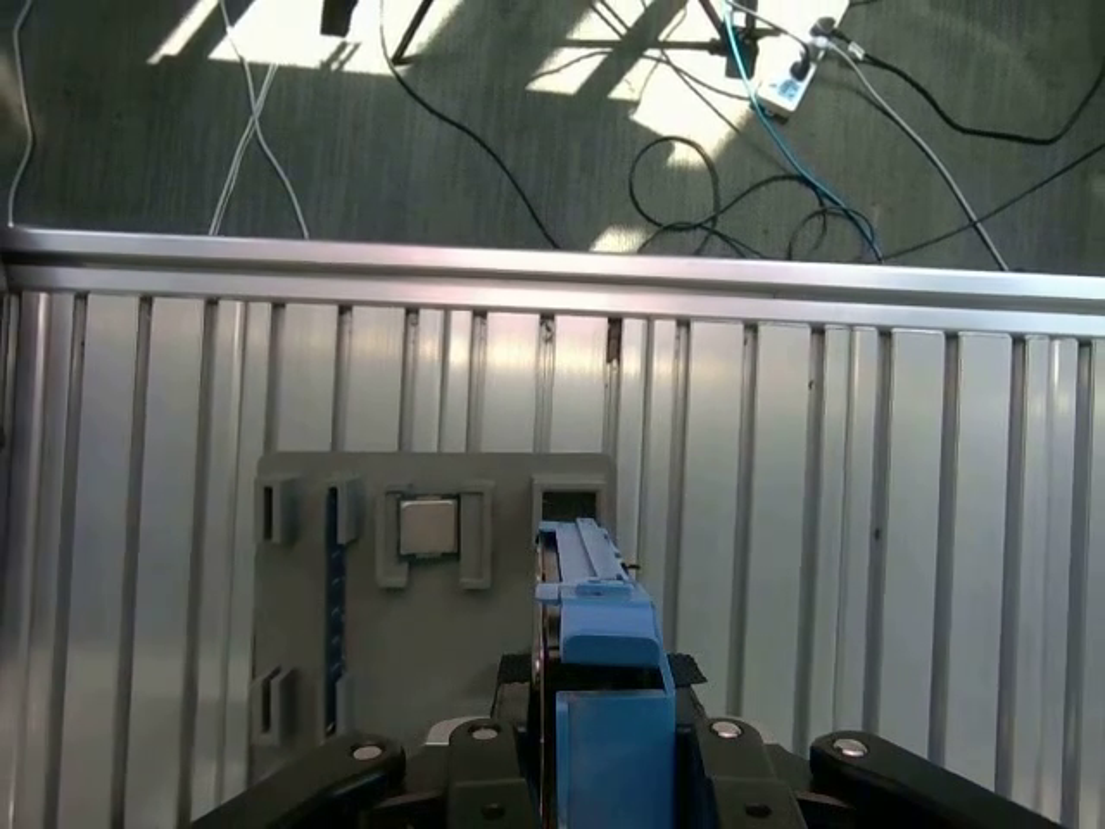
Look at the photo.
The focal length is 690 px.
How wide must the gripper open to fit around the small square silver chip seen at (427,524), in millimeters?
About 32 mm.

So how far is the disk seen at (596,648) from the plate seen at (434,657), in millimeters?
Just about 289 mm.

For this image, determine the depth of the small square silver chip seen at (427,524). In millimeters, please.
Roughly 384 mm.

